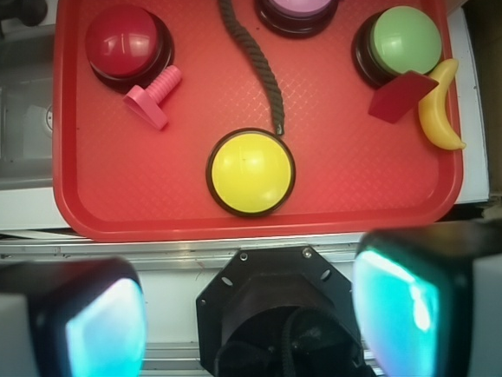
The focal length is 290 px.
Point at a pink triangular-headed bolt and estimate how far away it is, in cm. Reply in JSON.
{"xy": [153, 95], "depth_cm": 26.6}
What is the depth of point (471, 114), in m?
0.30
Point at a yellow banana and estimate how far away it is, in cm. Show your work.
Location: (440, 108)
Opposite edges: (436, 66), (444, 149)
Apparent span = sqrt((444 - 436)**2 + (149 - 66)**2) = 83 px
True span ~ 8.2 cm
Distance = focal length * true span / apparent span = 290 * 8.2 / 83 = 28.7 cm
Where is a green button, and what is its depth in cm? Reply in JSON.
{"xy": [406, 38], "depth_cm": 25.7}
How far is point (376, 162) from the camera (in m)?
0.29
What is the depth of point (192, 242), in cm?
28.2
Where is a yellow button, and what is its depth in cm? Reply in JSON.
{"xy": [251, 172], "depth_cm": 25.3}
